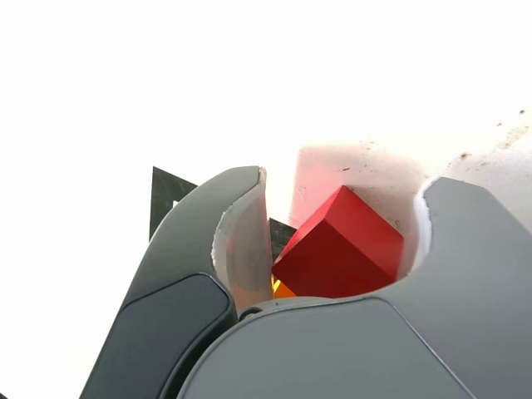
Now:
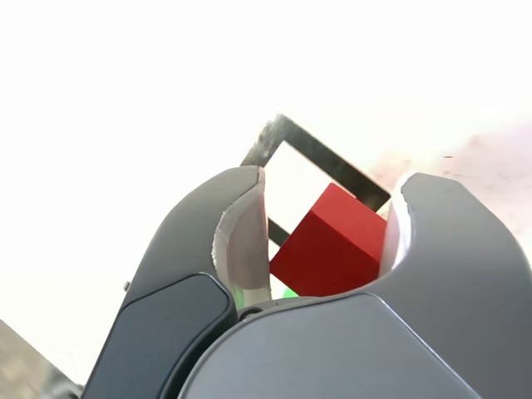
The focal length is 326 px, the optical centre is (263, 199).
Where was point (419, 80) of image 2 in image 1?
[272, 87]
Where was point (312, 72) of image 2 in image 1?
[168, 116]
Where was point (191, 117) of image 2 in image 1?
[92, 196]
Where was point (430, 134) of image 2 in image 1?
[313, 147]
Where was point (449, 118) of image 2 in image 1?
[325, 121]
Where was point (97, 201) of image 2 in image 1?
[59, 297]
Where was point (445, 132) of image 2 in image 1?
[328, 140]
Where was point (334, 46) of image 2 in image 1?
[175, 81]
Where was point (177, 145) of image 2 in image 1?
[92, 227]
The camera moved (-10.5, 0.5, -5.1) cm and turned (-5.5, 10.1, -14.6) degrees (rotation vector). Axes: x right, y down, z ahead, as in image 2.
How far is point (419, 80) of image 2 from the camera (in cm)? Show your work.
Match in image 1: (272, 87)
Lens distortion: small
Corrected for the turn = (272, 87) rotated by (5.5, -10.1, 14.6) degrees = (247, 49)
Parallax in x = 247 - 419 = -172 px
Pixels from centre = 247 - 263 = -16 px
Depth = (focal length · move right - pixels from centre · move ahead) / parallax = (326 · (-10.5) - (-16) · (-5.1)) / (-172) = (-3423 - 81.6) / (-172) = -3504.6 / (-172) = 20.4 cm
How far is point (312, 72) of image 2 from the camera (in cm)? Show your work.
Match in image 1: (168, 116)
Lens distortion: small
Corrected for the turn = (168, 116) rotated by (5.5, -10.1, 14.6) degrees = (129, 44)
Parallax in x = 129 - 312 = -183 px
Pixels from centre = 129 - 263 = -134 px
Depth = (focal length · move right - pixels from centre · move ahead) / parallax = (326 · (-10.5) - (-134) · (-5.1)) / (-183) = (-3423 - 683.4) / (-183) = -4106.4 / (-183) = 22.4 cm
